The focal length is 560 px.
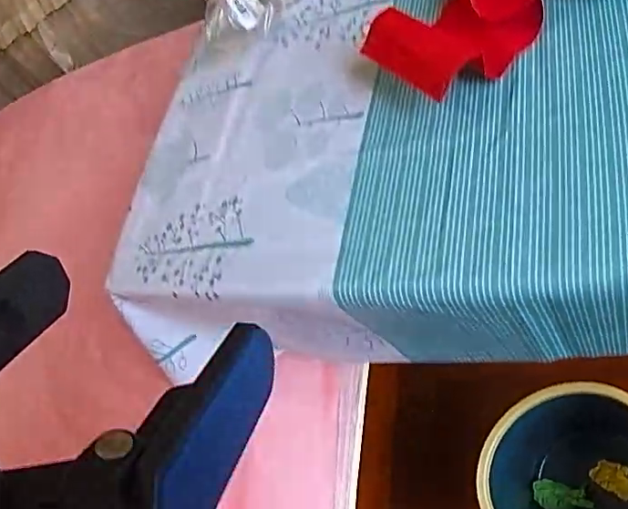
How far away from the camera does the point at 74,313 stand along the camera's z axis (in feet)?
2.370

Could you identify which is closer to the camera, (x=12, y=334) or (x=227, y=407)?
(x=227, y=407)

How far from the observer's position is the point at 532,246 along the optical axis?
0.288m

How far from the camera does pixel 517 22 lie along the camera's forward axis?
33.6 centimetres

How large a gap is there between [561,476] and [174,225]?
699mm

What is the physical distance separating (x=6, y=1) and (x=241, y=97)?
161.8cm

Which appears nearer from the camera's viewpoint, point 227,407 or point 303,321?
point 227,407

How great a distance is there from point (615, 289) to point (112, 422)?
560 mm

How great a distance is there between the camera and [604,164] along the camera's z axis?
0.282 m

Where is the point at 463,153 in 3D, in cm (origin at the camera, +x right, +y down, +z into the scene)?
(9.3, -6.3, 33.6)

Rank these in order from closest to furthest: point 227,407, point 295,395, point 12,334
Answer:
point 227,407
point 12,334
point 295,395

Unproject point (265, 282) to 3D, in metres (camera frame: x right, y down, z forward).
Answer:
(-0.033, 0.019, 0.379)

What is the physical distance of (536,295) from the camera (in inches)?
11.10

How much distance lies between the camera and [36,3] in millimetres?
1518

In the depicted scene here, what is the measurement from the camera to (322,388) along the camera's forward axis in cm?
61.6

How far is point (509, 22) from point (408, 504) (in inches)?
32.70

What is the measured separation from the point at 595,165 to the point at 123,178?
67.1 cm

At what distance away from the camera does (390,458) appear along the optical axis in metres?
0.799

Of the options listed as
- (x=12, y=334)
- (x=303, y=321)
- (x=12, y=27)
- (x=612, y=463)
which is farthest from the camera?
(x=12, y=27)

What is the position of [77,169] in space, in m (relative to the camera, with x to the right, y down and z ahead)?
(-0.406, -0.125, 0.878)

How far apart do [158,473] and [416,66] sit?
12.29 inches

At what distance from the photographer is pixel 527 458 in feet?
2.452
